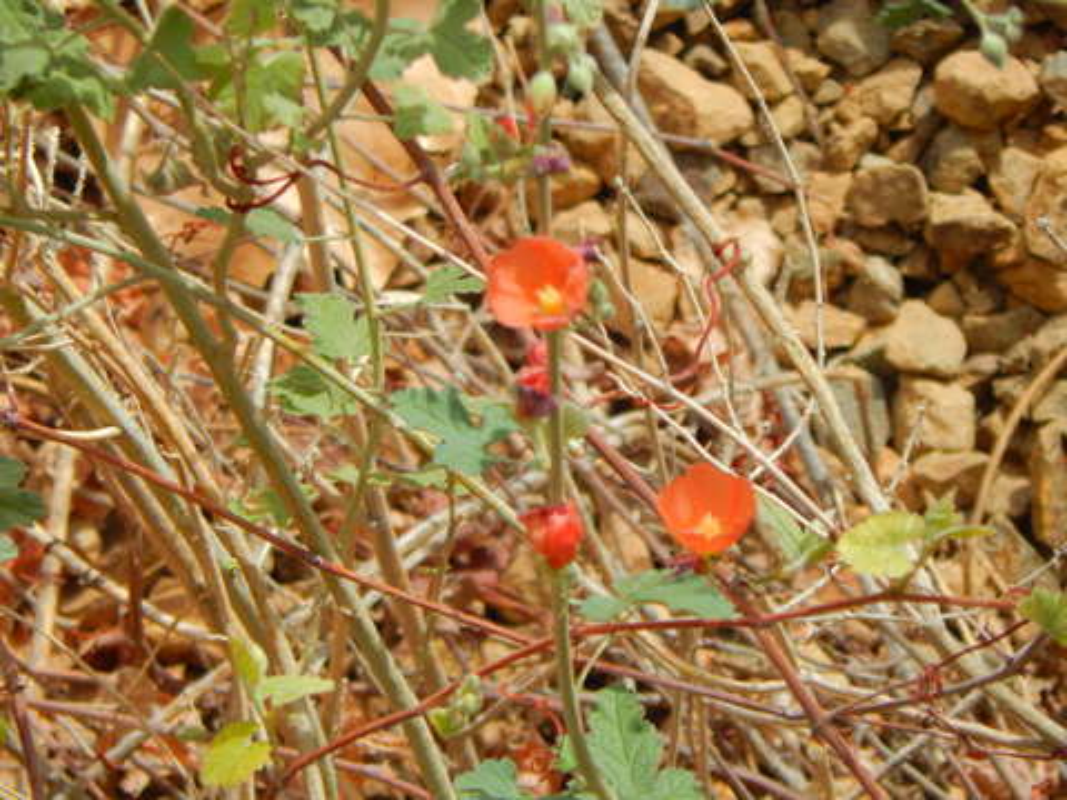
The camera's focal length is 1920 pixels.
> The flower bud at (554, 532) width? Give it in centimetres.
1.3
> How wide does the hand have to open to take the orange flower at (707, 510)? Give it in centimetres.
2.3
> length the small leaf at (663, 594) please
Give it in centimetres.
3.7
